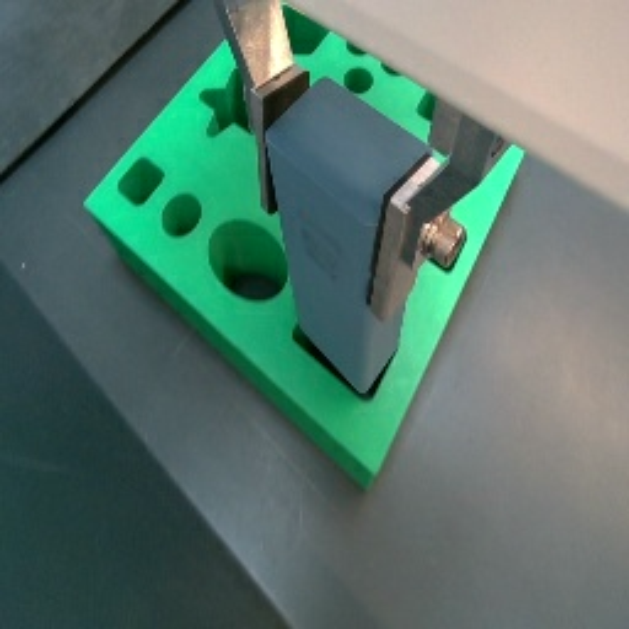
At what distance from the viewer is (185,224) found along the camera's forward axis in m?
0.272

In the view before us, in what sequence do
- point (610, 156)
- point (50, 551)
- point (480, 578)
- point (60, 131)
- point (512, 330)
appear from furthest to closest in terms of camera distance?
point (60, 131) → point (512, 330) → point (480, 578) → point (50, 551) → point (610, 156)

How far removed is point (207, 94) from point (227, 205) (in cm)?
8.5

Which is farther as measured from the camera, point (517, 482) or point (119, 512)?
point (517, 482)

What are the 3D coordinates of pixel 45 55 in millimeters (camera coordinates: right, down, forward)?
(-231, -174, 337)

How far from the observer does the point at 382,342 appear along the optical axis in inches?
6.90

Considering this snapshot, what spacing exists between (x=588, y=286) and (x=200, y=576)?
0.940 feet

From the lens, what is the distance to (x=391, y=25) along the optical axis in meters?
0.071

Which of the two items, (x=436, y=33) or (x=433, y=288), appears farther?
(x=433, y=288)

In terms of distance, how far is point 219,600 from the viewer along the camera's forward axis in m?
0.192

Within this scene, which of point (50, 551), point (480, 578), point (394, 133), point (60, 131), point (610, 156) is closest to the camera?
point (610, 156)

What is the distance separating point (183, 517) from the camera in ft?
0.716

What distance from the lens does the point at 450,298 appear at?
0.219 metres

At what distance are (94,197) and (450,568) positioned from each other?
0.927ft

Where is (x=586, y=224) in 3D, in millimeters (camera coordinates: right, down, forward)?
(208, -52, 284)

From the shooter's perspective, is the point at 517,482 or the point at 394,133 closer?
the point at 394,133

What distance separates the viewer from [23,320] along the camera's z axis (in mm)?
257

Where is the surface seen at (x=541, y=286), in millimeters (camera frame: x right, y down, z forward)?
(166, -16, 270)

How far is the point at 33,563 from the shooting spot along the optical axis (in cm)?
16.8

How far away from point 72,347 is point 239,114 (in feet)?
0.606

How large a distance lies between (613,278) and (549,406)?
3.65 inches

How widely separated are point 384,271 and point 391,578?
0.498ft

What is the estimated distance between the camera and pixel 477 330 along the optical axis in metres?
0.261
